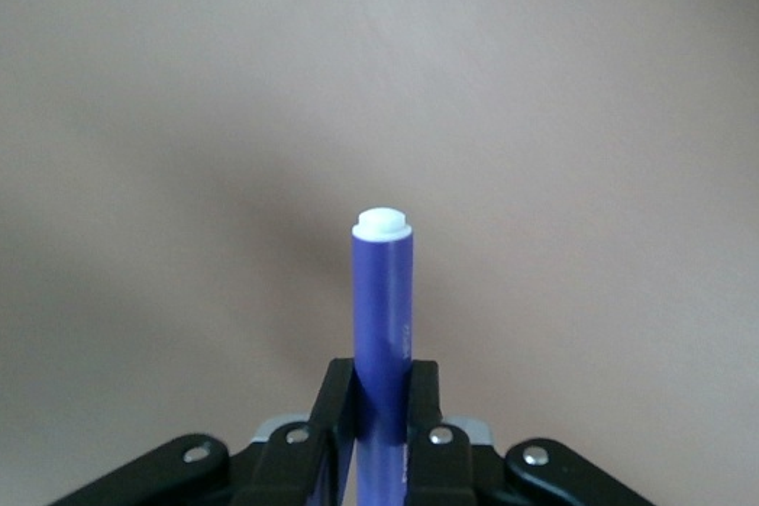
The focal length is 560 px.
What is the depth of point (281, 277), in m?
0.383
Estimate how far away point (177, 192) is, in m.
0.367
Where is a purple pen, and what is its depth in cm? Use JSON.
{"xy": [381, 235], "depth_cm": 14.0}
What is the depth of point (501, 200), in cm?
38.9
